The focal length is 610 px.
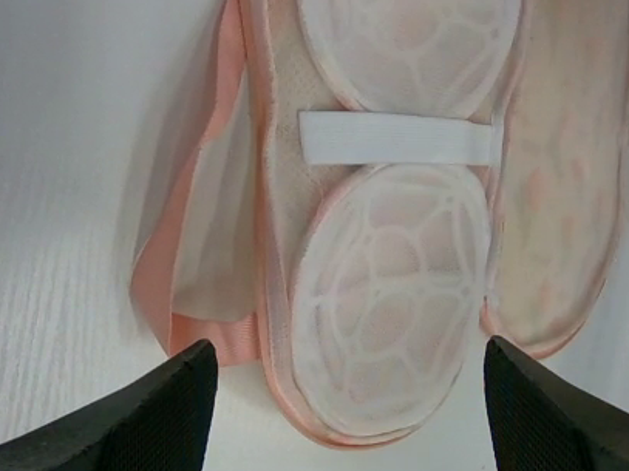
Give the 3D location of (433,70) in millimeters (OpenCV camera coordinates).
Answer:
(59, -82, 302)

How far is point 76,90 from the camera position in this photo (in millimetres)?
216

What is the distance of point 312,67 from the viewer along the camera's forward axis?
259 millimetres

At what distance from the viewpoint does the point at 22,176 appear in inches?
8.23

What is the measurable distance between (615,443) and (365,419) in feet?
0.75

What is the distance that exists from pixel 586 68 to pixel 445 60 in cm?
17.7

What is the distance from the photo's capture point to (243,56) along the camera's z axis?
24.9 centimetres

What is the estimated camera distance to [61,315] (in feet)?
0.73

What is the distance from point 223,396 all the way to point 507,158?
0.752ft

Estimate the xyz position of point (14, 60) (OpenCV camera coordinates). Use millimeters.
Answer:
(-96, -56, 203)

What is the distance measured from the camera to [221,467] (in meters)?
0.28

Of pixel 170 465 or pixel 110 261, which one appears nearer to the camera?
pixel 170 465

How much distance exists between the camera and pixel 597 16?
42.4 cm

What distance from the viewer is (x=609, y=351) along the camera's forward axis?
1.765 feet

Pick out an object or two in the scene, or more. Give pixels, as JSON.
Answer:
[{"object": "white elastic band", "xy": [397, 139]}]

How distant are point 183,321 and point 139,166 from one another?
6.2cm

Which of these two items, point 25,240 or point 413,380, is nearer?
point 25,240

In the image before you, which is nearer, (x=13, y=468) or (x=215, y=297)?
(x=13, y=468)
